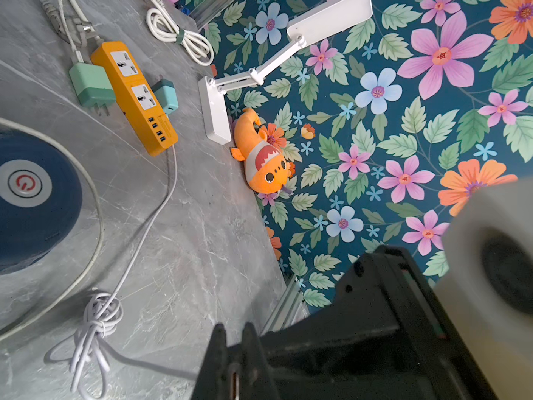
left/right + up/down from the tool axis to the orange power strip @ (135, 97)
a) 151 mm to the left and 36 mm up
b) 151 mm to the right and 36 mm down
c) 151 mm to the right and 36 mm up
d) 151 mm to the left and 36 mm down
a
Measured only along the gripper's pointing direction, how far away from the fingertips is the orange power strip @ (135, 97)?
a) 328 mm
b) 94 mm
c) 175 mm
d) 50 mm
a
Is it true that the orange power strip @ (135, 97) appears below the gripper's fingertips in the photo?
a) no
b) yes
a
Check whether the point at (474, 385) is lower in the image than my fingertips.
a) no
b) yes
b
